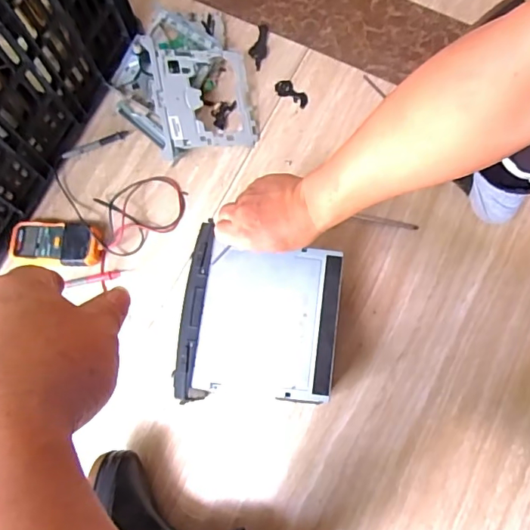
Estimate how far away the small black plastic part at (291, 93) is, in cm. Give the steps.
Edge pixels: (274, 84), (308, 102)
Real span ≈ 5.8 cm
Apparent span = √((308 - 274)² + (102 - 84)²) = 38 px
Focal length ≈ 470 px
Depth = focal length × real span / apparent span = 470 × 5.8 / 38 = 71.7 cm
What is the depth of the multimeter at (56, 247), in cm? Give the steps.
Edge pixels: (9, 245), (103, 245)
Real span ≈ 13.2 cm
Apparent span = 103 - 9 = 94 px
Depth = focal length × real span / apparent span = 470 × 13.2 / 94 = 66.0 cm
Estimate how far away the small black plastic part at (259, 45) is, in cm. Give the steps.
Edge pixels: (263, 23), (257, 71)
Real span ≈ 7.4 cm
Apparent span = √((263 - 257)² + (71 - 23)²) = 48 px
Depth = focal length × real span / apparent span = 470 × 7.4 / 48 = 72.5 cm
